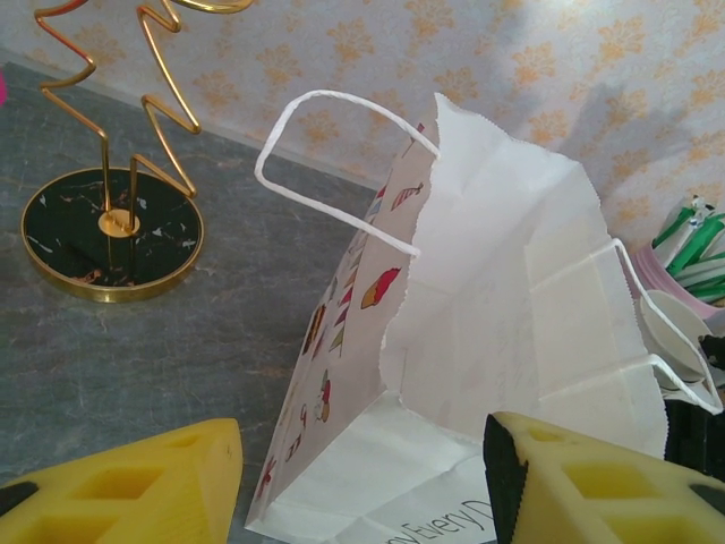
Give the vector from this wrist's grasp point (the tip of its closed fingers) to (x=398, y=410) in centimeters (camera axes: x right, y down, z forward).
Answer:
(1.3, 1.3, 6.0)

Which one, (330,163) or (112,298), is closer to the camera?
(112,298)

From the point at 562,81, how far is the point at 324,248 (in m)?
0.36

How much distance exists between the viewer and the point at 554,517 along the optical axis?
0.06 meters

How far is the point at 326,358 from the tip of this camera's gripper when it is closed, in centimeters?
12.6

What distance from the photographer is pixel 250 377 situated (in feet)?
1.33

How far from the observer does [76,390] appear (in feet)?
1.14

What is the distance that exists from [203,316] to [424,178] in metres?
0.28

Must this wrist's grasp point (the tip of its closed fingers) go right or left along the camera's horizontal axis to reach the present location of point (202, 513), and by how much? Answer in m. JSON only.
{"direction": "left", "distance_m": 0.027}

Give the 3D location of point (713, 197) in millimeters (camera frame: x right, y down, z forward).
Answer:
(539, -114, 667)

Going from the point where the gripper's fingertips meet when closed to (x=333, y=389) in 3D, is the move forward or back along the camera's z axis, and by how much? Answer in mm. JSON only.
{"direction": "forward", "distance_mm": 101}

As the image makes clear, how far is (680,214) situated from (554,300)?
328mm

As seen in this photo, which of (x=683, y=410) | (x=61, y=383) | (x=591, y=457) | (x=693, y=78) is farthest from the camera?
(x=693, y=78)

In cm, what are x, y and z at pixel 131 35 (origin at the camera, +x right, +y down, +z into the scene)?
(-27.2, -28.7, 53.4)

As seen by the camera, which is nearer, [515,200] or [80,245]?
[515,200]

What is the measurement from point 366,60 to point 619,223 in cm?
48.3

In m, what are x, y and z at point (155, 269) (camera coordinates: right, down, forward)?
(-0.187, -0.004, 0.413)

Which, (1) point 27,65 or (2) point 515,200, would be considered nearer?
(2) point 515,200

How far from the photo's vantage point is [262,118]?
610 mm

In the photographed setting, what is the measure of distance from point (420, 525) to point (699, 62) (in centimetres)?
60.3

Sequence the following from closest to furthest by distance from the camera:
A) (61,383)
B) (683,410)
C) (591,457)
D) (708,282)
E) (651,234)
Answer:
(591,457), (683,410), (61,383), (708,282), (651,234)

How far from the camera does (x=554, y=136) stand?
60.6cm

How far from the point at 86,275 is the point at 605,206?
704mm

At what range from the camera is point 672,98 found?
55.6 cm

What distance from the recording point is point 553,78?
1.794 feet

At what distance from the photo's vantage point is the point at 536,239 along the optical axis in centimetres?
30.7

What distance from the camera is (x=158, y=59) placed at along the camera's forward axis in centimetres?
28.6
